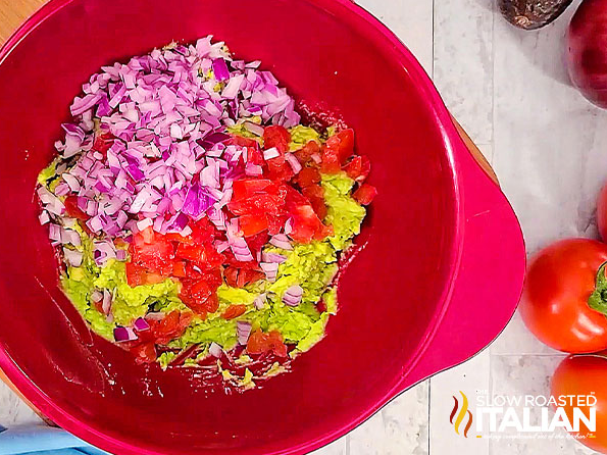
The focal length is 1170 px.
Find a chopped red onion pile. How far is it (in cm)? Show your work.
Location: (163, 144)
Edge pixels: (41, 221), (269, 72)
Size in pixels = √((269 − 41)² + (221 − 72)²) = 272 px
Real size ≈ 13.0 cm
Distance = focal length × real size ÷ size in pixels = 1170 × 13.0 ÷ 272 = 55.9 cm
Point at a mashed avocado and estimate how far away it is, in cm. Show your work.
Location: (261, 293)
Edge pixels: (78, 305), (350, 244)
Size in pixels = √((350 − 78)² + (305 − 244)²) = 279 px
Real size ≈ 13.5 cm
Distance = focal length × real size ÷ size in pixels = 1170 × 13.5 ÷ 279 = 56.6 cm
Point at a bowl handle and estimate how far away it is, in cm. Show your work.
Location: (477, 274)
Edge pixels: (455, 364), (496, 185)
Size in pixels = √((496 − 455)² + (364 − 185)²) = 184 px
Real size ≈ 8.1 cm
Distance = focal length × real size ÷ size in pixels = 1170 × 8.1 ÷ 184 = 51.5 cm
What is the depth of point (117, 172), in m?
0.55
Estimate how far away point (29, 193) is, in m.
0.57
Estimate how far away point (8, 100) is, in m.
0.53
